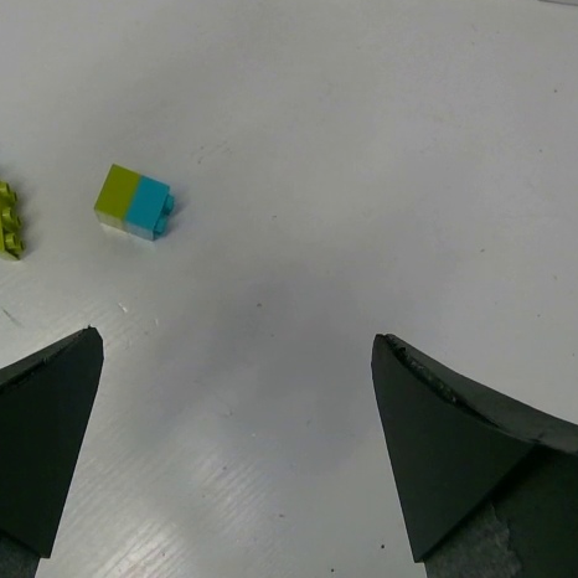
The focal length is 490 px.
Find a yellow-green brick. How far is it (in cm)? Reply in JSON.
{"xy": [120, 186], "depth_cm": 29.9}
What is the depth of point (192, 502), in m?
0.314
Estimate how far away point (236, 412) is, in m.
0.326
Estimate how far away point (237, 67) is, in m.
0.356
